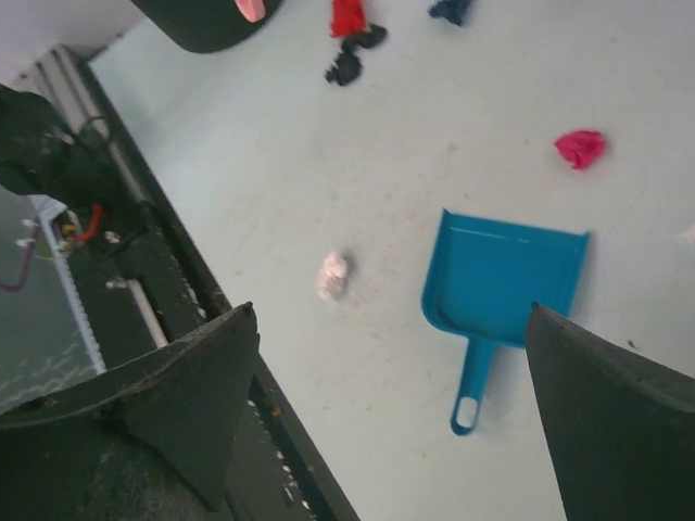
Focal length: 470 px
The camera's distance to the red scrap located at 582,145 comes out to 407 mm.
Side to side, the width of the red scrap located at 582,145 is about 35 mm.
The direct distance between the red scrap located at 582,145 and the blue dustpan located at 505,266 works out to 126 mm.
